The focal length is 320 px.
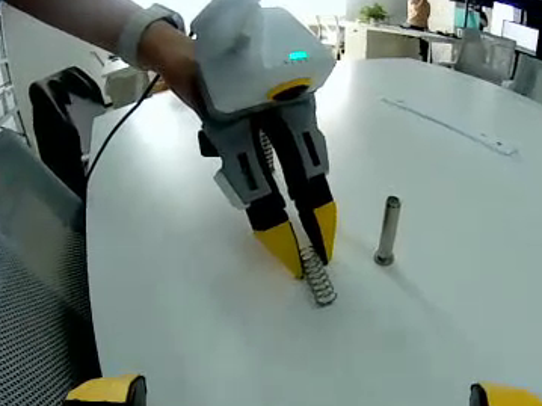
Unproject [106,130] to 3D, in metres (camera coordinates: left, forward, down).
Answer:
(0.348, 0.604, -0.157)

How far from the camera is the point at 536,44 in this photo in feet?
5.795

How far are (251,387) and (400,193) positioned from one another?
0.247 metres

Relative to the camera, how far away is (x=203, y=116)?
0.677 feet

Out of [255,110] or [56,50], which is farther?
[56,50]

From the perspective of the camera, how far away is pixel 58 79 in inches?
43.67

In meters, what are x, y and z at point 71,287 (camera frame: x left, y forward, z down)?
(0.208, 0.277, 0.082)

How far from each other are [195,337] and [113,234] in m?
0.165

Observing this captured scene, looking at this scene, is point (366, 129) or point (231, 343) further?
point (366, 129)

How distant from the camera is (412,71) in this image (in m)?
0.853

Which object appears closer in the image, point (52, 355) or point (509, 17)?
point (52, 355)

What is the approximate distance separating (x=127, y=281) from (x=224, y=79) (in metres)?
0.187

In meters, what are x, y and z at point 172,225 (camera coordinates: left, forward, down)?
(0.099, 0.311, 0.022)

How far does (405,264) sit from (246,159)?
0.493 feet

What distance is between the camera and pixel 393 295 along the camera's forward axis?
21.8 centimetres

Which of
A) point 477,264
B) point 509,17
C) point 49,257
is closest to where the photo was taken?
point 477,264

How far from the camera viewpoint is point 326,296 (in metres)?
0.217

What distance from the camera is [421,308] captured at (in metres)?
0.204

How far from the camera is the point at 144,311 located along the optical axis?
0.224 m

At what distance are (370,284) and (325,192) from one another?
0.257ft

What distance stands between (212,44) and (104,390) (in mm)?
161

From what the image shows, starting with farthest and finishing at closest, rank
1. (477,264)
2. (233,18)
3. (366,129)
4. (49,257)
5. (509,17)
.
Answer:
1. (509,17)
2. (366,129)
3. (49,257)
4. (477,264)
5. (233,18)

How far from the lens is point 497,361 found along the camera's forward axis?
0.156 meters
